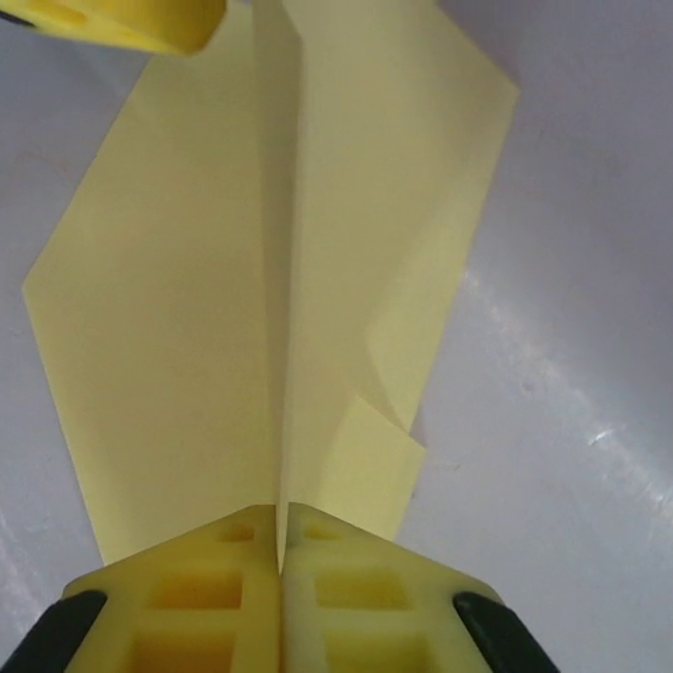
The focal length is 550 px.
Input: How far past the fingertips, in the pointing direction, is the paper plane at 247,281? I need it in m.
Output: About 0.057 meters, forward only.
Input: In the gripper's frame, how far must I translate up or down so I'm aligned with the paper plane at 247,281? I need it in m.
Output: It's 0.024 meters up in the gripper's frame.
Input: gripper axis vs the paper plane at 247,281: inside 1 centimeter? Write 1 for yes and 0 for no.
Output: 0
